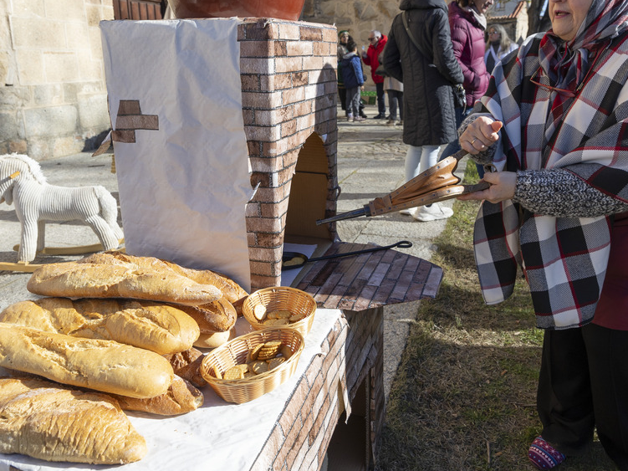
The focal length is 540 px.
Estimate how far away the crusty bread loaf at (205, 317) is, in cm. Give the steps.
Edge pixels: (174, 305), (236, 317)
Actual size ≈ 20.2 cm
Apparent size = √((236 - 174)² + (317 - 305)²) = 63 px
Depth = focal length × actual size / apparent size = 540 × 20.2 / 63 = 173.1 cm
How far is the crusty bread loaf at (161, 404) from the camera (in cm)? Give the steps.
Edge pixels: (124, 410), (194, 386)
Actual size ≈ 19.5 cm
Apparent size = √((194 - 124)² + (410 - 386)²) = 74 px
Depth = focal length × actual size / apparent size = 540 × 19.5 / 74 = 142.3 cm
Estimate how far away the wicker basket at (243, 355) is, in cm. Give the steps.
Edge pixels: (208, 383), (303, 336)
Actual size ≈ 30.2 cm
Apparent size = √((303 - 208)² + (383 - 336)²) = 106 px
Depth = focal length × actual size / apparent size = 540 × 30.2 / 106 = 153.8 cm
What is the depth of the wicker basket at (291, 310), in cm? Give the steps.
Edge pixels: (242, 304), (314, 314)
Actual size ≈ 24.9 cm
Apparent size = √((314 - 242)² + (314 - 304)²) = 73 px
Depth = focal length × actual size / apparent size = 540 × 24.9 / 73 = 184.2 cm
